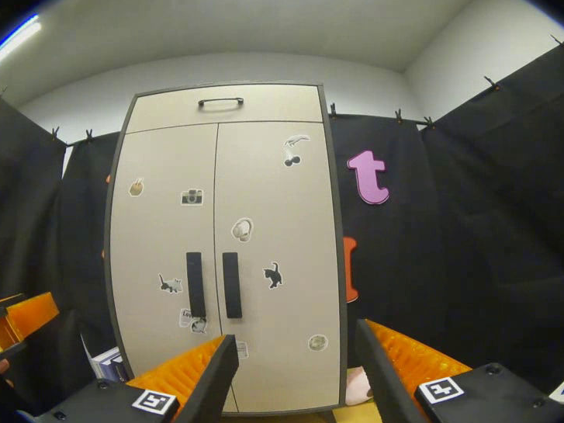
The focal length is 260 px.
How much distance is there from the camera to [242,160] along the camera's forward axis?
20.74 inches

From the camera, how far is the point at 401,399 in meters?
0.060

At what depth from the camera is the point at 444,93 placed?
138.9 cm

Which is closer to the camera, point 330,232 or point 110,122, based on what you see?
point 330,232

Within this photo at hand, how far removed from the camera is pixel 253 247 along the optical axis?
0.483 metres

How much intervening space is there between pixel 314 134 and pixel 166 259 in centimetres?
45.3

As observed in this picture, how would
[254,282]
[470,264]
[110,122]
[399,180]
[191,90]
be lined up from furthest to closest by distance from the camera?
[110,122]
[399,180]
[470,264]
[191,90]
[254,282]

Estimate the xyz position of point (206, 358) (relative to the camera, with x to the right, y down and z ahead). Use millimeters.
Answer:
(-43, 91, 110)

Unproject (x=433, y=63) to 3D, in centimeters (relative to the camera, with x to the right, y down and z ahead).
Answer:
(123.3, -144.2, 142.3)

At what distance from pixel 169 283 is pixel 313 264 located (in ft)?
0.978

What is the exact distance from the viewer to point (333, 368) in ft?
1.397

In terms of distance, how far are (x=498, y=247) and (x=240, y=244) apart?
0.924 meters

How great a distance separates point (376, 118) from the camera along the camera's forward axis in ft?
3.579

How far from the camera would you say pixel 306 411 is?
0.396 meters

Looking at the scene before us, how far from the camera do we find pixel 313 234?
1.627 ft

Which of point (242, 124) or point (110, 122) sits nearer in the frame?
point (242, 124)

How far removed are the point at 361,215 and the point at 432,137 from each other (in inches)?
25.00

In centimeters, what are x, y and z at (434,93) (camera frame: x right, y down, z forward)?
(118.7, -109.4, 149.3)

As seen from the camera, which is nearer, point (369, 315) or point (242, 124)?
point (242, 124)

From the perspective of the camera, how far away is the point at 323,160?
0.538m

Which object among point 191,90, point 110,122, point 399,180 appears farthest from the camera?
point 110,122

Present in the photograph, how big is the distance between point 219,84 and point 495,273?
1.178 m

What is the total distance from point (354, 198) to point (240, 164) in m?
0.582
